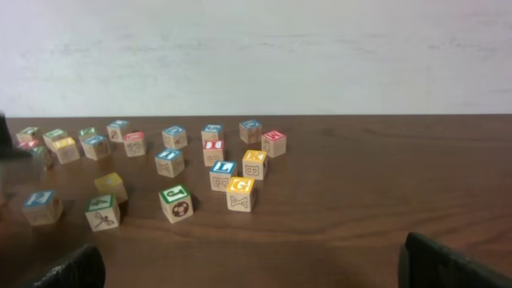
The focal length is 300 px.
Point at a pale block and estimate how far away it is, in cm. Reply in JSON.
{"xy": [174, 196], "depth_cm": 34.5}
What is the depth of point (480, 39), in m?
0.514
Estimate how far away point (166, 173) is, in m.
0.434
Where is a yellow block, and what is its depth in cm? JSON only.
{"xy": [241, 185], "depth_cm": 35.7}
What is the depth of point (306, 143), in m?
0.506
